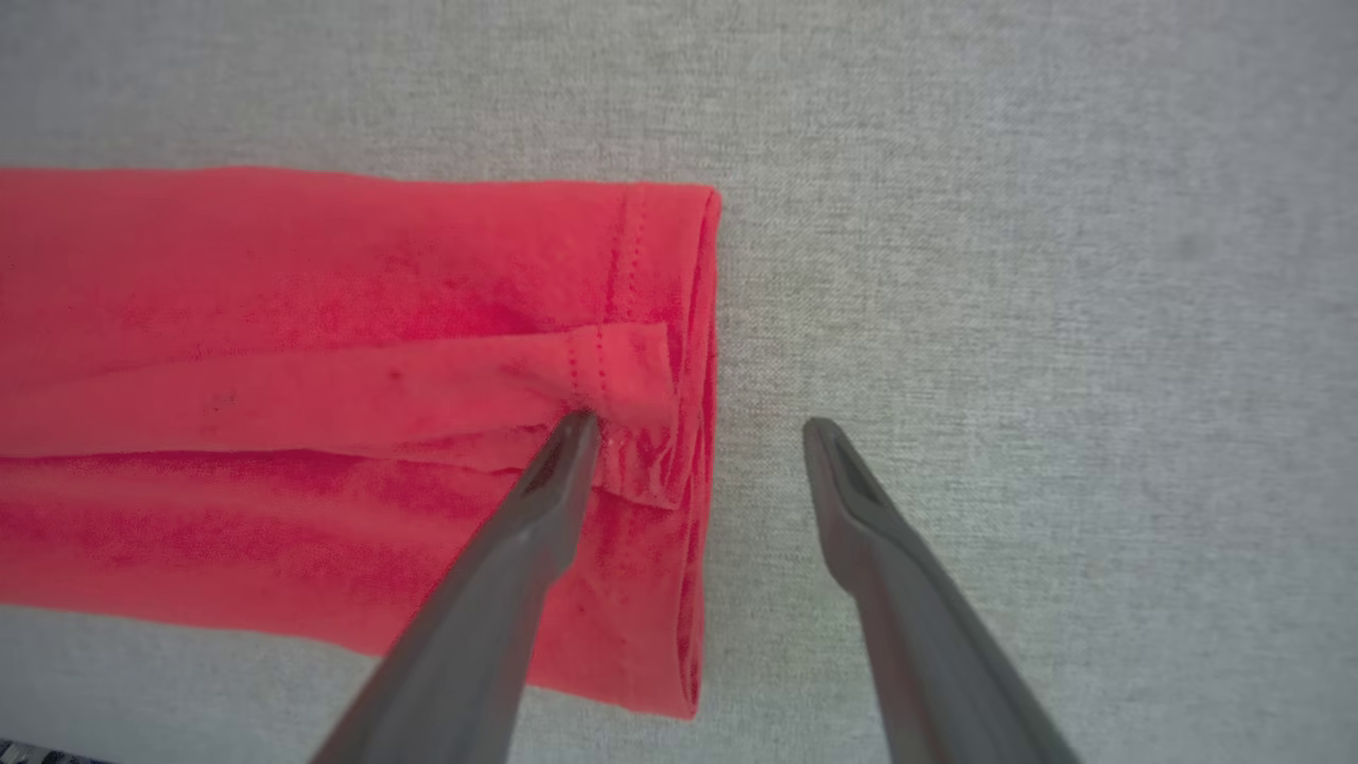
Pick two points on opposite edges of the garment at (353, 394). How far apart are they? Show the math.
Actual size ≈ 11.4 cm
Opposite edges: (343, 644), (362, 177)
Size in the image = √((362 - 343)² + (644 - 177)²) = 467 px
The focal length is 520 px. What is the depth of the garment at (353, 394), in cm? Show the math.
Depth = focal length × actual size / size in the image = 520 × 11.4 / 467 = 12.7 cm
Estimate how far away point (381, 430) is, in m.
0.11
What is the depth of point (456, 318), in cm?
11.4
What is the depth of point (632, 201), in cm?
10.6
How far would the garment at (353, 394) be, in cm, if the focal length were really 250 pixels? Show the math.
Depth = focal length × actual size / size in the image = 250 × 11.4 / 467 = 6.1 cm
